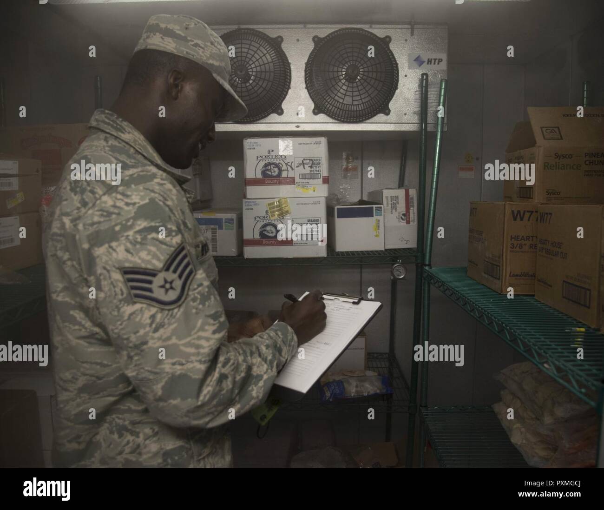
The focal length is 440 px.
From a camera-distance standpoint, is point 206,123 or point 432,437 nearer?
point 206,123

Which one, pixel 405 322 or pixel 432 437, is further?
pixel 405 322

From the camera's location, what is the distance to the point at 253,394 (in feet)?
3.09

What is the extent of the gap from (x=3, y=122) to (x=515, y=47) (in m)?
2.34

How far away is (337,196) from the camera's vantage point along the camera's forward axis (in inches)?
93.3

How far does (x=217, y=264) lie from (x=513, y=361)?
70.0 inches

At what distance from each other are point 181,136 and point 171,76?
0.44 feet

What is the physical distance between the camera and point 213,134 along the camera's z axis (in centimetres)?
118

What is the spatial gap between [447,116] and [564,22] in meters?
0.67

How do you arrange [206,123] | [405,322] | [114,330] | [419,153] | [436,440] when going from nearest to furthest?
[114,330]
[206,123]
[436,440]
[419,153]
[405,322]

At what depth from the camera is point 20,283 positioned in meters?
1.50

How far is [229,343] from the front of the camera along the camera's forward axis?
0.98 metres

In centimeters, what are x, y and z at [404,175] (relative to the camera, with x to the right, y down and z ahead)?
(56, -43, 241)

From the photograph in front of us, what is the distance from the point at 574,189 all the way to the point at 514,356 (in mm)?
1444

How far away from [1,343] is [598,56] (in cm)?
284

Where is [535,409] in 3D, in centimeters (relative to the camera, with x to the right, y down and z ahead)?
(71, 47, 135)

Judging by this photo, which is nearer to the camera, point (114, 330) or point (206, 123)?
point (114, 330)

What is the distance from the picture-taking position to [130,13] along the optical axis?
169cm

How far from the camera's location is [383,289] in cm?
250

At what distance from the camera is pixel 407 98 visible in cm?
191

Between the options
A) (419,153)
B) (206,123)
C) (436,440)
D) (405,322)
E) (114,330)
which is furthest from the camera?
(405,322)

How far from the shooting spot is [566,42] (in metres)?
2.02

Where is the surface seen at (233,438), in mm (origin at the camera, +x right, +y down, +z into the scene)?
(-374, 1007, 2432)
